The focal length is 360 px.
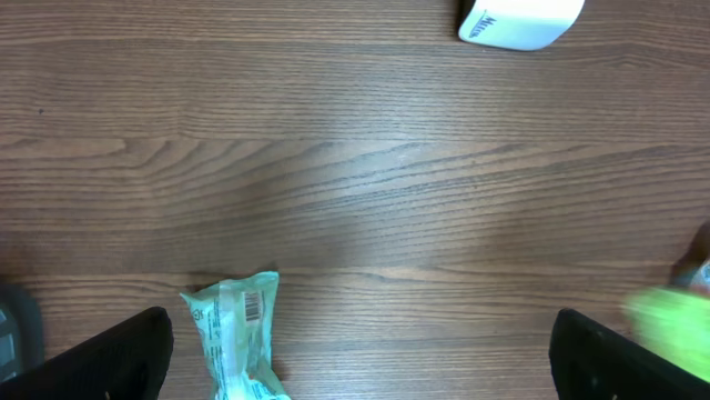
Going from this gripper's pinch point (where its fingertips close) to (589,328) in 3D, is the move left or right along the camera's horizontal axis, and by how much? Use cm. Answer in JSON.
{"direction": "right", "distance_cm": 5.2}

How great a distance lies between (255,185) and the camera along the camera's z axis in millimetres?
335

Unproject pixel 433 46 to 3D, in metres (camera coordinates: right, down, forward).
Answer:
(0.073, -0.148, 0.343)

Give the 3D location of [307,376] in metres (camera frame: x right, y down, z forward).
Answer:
(-0.048, 0.170, 0.349)

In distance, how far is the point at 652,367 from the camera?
0.062 m

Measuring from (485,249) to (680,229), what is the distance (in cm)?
21.5

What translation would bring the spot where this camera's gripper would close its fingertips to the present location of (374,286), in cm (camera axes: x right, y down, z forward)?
(1.8, 4.8, 25.5)

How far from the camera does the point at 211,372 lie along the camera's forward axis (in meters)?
0.309

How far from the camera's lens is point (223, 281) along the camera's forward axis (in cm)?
32.6

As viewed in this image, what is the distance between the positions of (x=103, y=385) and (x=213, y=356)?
0.842 ft

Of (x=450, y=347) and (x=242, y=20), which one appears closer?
(x=242, y=20)

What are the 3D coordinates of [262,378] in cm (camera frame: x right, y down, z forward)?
(-8.2, 15.4, 31.2)

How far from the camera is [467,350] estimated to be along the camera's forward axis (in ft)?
1.187

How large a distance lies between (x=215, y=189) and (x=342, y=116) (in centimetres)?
13.6

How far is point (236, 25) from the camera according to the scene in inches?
12.88

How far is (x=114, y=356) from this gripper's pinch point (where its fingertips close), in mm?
54

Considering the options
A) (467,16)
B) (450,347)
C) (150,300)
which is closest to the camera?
(467,16)

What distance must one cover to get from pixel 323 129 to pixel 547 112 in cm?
22.3

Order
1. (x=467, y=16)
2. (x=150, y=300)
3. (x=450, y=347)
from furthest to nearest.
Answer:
(x=450, y=347) > (x=150, y=300) > (x=467, y=16)

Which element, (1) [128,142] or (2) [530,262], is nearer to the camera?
(1) [128,142]

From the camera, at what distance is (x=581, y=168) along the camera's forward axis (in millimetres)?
363

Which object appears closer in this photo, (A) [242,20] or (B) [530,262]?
(A) [242,20]

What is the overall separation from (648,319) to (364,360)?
304 millimetres

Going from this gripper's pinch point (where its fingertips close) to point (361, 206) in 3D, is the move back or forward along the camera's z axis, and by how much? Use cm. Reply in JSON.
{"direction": "forward", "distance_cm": 25.0}

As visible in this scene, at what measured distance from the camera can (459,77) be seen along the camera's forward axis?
1.139 feet

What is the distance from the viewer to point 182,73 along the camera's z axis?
0.325m

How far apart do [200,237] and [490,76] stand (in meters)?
0.317
